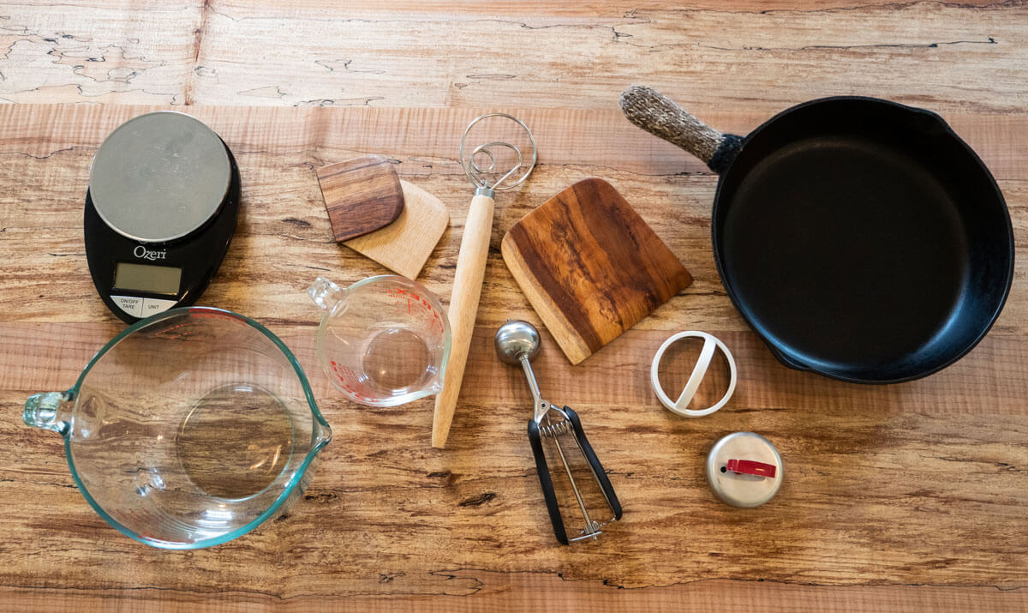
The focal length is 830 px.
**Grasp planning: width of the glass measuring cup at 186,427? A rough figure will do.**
9 inches.

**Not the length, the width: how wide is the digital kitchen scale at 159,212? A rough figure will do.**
6 inches.

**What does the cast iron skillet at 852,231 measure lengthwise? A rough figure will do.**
17 inches.

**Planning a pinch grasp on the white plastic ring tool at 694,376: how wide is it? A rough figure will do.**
3 inches.

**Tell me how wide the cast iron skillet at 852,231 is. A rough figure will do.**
11 inches.

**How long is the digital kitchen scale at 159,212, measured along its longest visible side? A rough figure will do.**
8 inches.

